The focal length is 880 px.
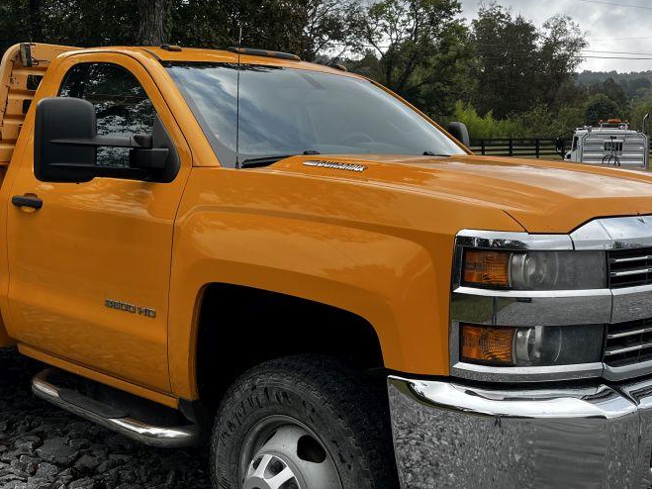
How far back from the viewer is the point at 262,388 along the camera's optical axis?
3025mm

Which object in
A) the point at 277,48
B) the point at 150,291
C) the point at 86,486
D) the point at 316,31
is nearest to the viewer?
the point at 150,291

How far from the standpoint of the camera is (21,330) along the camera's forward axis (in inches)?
167

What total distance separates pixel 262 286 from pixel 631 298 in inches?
46.5

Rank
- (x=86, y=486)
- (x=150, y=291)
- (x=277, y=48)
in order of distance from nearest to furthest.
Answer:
(x=150, y=291), (x=86, y=486), (x=277, y=48)

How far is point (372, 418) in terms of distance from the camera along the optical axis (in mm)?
2791

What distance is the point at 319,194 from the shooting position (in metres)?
2.90

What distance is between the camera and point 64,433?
4.80m

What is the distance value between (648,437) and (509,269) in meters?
0.65

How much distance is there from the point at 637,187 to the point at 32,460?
3.18 meters

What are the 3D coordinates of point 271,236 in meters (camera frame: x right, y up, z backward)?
(-0.19, 0.03, -2.98)

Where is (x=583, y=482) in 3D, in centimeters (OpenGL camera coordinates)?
(71, -66, -245)

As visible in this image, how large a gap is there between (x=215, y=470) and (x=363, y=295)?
41.5 inches

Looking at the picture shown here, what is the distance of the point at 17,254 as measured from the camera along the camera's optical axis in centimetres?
419

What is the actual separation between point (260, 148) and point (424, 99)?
60414 mm

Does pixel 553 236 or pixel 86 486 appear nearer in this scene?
pixel 553 236

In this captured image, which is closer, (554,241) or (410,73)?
(554,241)

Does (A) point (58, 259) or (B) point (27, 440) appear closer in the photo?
(A) point (58, 259)

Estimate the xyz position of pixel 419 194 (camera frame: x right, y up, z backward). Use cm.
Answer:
(28, 15, -266)

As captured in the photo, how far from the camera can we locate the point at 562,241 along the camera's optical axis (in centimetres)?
248

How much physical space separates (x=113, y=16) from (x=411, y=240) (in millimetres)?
20486

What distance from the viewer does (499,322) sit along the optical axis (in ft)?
8.07

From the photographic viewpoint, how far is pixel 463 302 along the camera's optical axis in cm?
250
